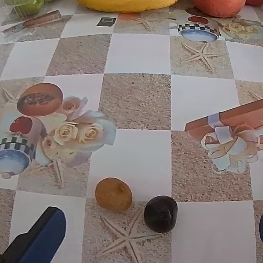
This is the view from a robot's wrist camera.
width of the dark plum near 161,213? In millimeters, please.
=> 23
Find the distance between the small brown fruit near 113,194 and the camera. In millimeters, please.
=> 158
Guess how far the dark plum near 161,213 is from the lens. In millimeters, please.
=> 153
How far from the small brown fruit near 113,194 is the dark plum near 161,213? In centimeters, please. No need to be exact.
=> 4
